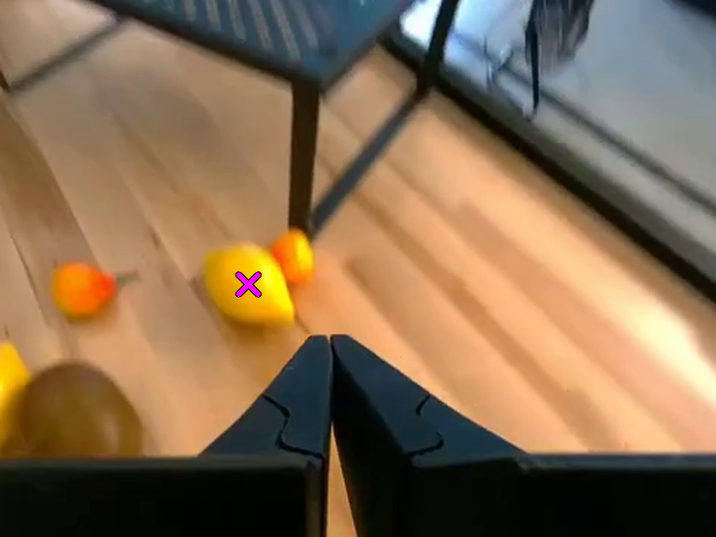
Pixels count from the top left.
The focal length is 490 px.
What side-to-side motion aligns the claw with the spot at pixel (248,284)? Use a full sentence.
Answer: Centering the tool tip on the spot at pixel (248,284) calls for a sideways translation of 1.4in to the left.
